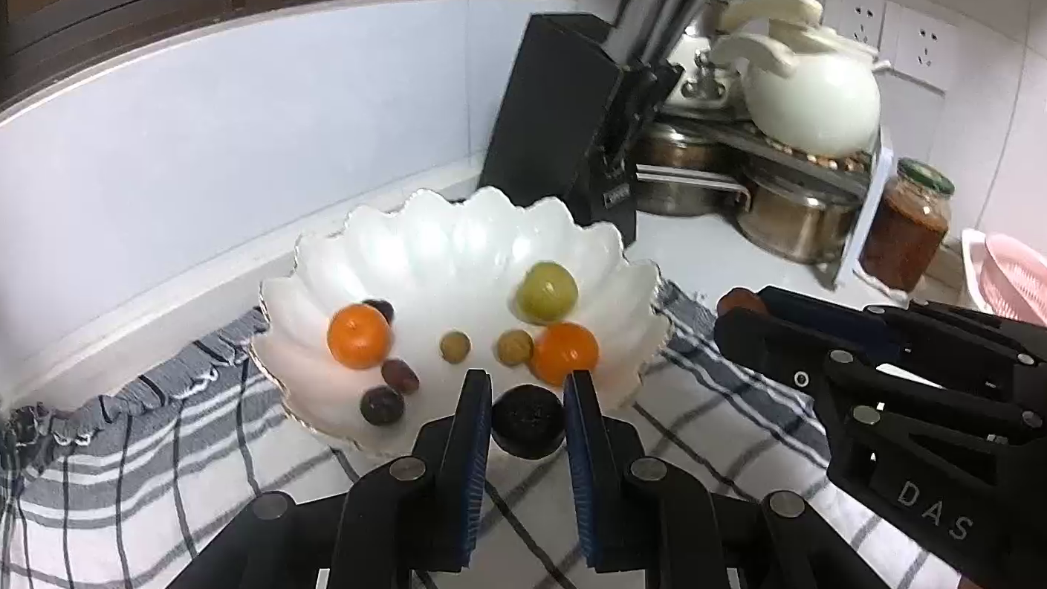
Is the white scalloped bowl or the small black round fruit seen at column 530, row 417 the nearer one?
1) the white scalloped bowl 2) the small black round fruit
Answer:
2)
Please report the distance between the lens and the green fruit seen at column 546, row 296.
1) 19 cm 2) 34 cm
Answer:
2)
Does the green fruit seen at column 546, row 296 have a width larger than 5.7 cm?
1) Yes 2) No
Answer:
2)
